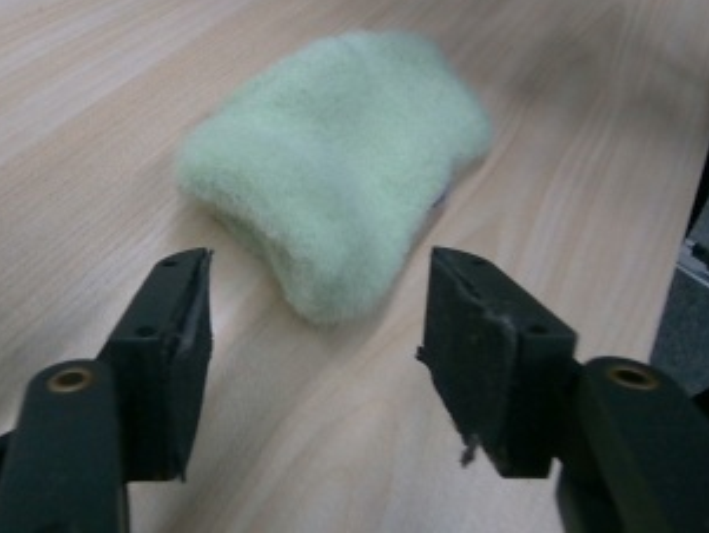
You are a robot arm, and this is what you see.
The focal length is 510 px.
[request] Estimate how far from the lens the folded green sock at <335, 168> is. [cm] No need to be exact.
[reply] 14 cm
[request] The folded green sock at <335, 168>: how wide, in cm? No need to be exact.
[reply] 7 cm
